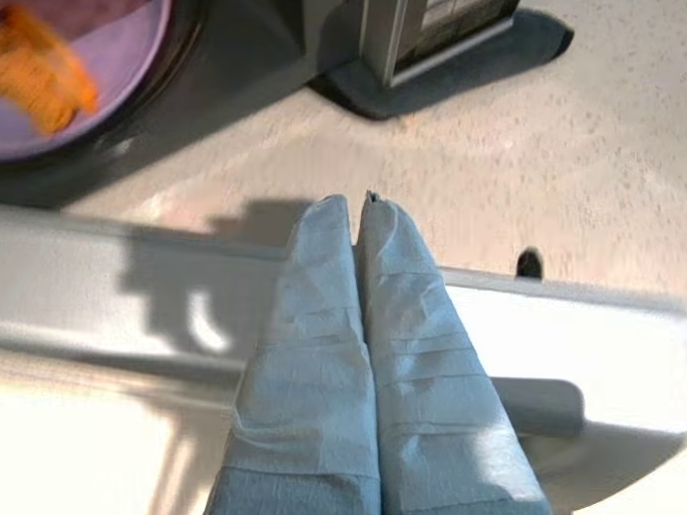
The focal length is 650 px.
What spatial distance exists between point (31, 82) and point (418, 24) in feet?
0.806

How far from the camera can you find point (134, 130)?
1.396 feet

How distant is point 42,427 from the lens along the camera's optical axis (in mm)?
409

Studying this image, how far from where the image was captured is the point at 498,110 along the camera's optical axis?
0.480 metres

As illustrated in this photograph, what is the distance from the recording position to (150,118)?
428 millimetres

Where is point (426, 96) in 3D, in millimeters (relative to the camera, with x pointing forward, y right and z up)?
(467, 58, 115)

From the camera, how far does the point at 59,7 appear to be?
0.410 m

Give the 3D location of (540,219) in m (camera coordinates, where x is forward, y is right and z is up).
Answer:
(0.457, 0.134, 0.026)

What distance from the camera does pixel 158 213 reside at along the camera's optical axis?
447 mm

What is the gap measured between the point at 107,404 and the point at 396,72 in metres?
0.294

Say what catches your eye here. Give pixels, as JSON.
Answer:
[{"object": "swung-out door", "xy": [63, 279]}]

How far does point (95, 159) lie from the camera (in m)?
0.427

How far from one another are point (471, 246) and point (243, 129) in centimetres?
18.4

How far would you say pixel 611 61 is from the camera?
19.37 inches

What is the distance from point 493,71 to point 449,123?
49 mm
